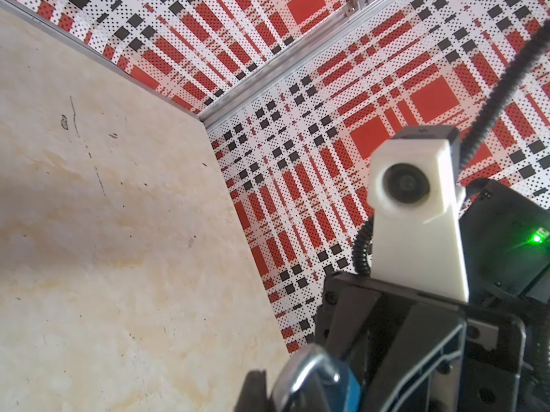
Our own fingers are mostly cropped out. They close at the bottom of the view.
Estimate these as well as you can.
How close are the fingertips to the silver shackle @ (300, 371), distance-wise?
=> 1.7cm
